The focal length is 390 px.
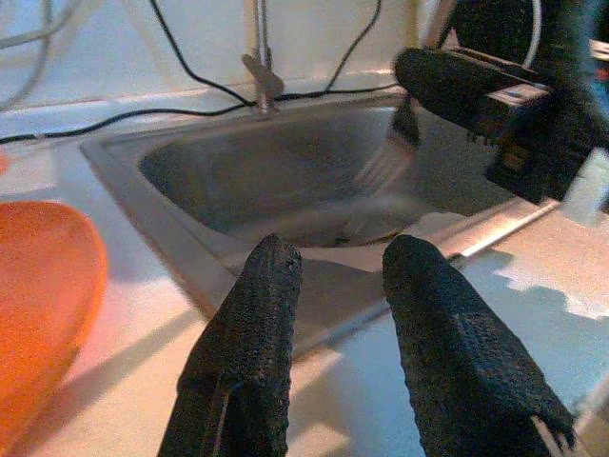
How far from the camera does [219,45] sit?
54.1 centimetres

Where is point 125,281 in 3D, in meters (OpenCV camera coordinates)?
(-0.092, 0.025, 0.199)

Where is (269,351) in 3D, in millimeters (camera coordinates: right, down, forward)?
(-6, 20, 65)

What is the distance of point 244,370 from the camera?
0.061m

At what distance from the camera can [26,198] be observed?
309 mm

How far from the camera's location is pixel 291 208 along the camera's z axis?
0.600 metres

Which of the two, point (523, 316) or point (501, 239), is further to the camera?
point (501, 239)

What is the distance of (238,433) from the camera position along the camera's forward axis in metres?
0.059

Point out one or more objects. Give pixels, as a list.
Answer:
- fork (385, 162)

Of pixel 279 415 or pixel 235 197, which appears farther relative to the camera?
pixel 235 197

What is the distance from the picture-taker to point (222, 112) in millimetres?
565

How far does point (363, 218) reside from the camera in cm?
63.8

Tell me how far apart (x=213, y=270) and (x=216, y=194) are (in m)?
0.327

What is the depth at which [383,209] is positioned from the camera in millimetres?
653

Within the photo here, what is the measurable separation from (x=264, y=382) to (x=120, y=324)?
134mm

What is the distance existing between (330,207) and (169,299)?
1.543 ft

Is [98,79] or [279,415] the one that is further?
[98,79]

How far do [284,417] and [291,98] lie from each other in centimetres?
63.0
